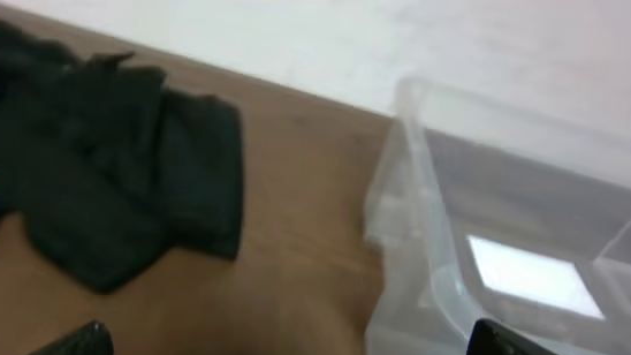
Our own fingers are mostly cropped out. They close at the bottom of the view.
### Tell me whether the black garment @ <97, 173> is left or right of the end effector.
Left!

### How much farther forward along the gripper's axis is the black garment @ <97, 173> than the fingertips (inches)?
7.7 inches or so.

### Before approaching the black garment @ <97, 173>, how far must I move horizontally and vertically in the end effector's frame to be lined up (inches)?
It's 5.5 inches left and 1.1 inches down.

